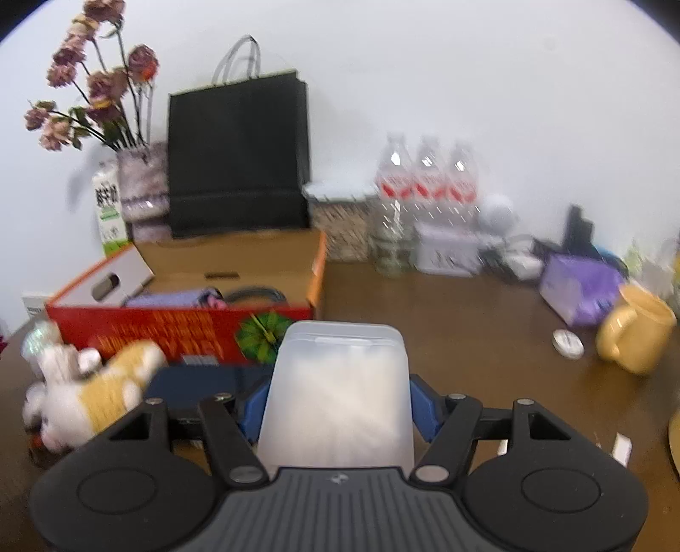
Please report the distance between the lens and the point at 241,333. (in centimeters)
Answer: That's 26.4 cm.
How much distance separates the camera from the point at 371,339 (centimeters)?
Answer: Roughly 13.9 cm.
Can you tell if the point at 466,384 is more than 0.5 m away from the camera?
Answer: No
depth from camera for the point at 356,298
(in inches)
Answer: It's about 16.8 in away.
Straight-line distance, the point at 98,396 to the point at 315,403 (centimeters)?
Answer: About 17.1 cm, straight-line.
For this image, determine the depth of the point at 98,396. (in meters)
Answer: That's 0.167 m.
